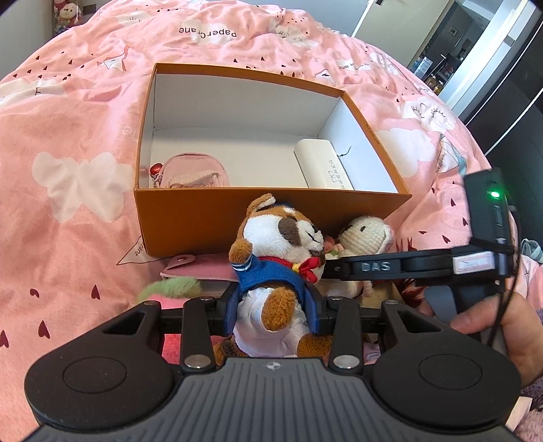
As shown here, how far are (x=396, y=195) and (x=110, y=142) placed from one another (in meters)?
0.369

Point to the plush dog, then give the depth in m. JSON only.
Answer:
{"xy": [282, 258], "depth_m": 0.150}

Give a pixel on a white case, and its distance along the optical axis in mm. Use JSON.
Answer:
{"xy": [322, 163], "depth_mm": 378}

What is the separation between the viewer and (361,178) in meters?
0.357

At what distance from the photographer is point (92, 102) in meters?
0.318

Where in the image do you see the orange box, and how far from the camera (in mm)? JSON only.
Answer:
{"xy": [210, 218], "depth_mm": 215}

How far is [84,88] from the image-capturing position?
1.096ft

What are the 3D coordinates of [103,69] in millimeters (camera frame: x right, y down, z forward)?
(-365, -339, 375)

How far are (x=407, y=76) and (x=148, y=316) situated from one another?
53.44 inches

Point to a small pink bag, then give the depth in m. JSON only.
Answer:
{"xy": [193, 172], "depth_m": 0.281}

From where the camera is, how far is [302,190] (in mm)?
217

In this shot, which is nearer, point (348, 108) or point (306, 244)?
point (306, 244)

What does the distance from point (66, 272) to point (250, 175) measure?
269 mm

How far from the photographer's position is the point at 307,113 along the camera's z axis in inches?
15.57

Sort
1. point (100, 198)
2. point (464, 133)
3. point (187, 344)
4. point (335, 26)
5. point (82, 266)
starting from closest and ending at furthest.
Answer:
point (187, 344) < point (82, 266) < point (100, 198) < point (464, 133) < point (335, 26)

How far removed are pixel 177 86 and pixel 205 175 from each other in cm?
14.7

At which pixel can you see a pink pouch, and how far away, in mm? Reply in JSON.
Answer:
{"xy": [200, 267], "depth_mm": 243}

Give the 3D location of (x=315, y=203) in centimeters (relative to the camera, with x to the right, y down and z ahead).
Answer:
(4.1, -2.2, 23.9)

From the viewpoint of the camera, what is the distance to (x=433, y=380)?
0.147ft

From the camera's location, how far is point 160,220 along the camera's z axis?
0.197 m

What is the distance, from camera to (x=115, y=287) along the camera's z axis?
216 millimetres

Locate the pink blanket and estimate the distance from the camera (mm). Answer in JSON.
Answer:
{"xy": [68, 136], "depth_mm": 260}

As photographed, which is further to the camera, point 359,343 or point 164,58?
point 164,58
